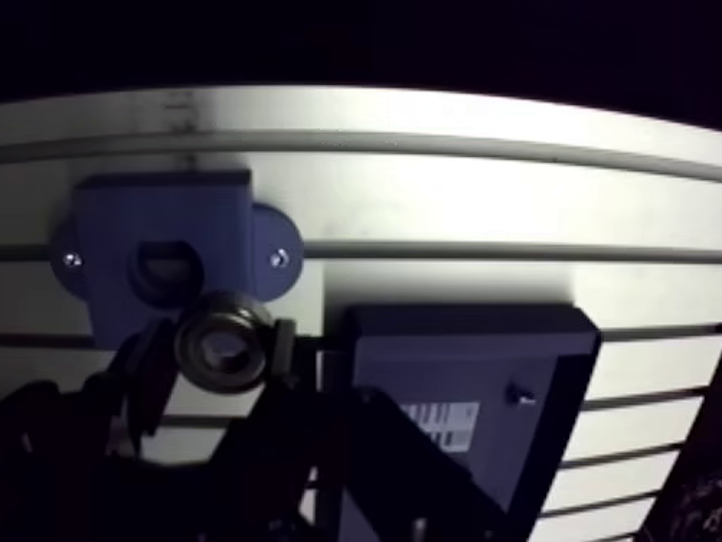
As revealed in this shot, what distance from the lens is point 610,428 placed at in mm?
327

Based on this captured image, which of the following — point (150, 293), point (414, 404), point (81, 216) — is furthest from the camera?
point (414, 404)

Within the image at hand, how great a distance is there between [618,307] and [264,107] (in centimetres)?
21.6

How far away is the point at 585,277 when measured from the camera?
0.277m

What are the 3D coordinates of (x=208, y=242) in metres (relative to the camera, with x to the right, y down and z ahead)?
(-0.062, -0.012, 0.217)

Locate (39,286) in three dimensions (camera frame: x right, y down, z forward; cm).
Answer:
(-15.9, 0.7, 24.1)

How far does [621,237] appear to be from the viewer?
0.269 m

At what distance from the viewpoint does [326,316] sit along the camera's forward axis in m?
0.266

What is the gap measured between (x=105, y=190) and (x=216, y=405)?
0.131 metres

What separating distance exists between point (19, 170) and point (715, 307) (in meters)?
0.398

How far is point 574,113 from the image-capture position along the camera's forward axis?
9.45 inches

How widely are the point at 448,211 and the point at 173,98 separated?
0.132 m

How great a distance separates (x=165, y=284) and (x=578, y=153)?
0.208 m

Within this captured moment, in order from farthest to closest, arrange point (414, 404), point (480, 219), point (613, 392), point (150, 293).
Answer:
point (613, 392) → point (414, 404) → point (480, 219) → point (150, 293)

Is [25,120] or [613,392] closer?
[25,120]

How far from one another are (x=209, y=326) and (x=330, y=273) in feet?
0.318

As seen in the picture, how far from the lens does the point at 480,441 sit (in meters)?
0.305

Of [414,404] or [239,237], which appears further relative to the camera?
[414,404]

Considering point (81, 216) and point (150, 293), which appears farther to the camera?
point (150, 293)

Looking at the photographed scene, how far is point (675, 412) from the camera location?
0.332 metres

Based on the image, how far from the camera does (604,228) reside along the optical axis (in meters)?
0.266

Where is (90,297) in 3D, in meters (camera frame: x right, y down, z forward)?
(-0.118, 0.011, 0.220)

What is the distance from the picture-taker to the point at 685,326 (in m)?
0.311
